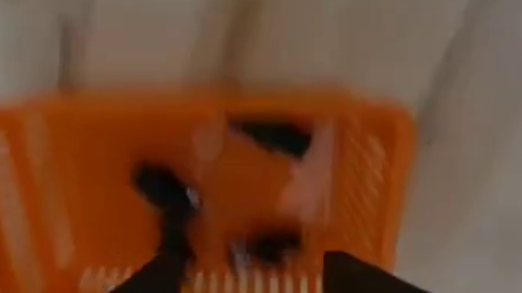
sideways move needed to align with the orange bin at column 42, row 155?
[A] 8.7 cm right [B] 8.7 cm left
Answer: B
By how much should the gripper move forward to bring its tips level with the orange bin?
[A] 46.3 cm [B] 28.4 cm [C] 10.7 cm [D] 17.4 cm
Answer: C
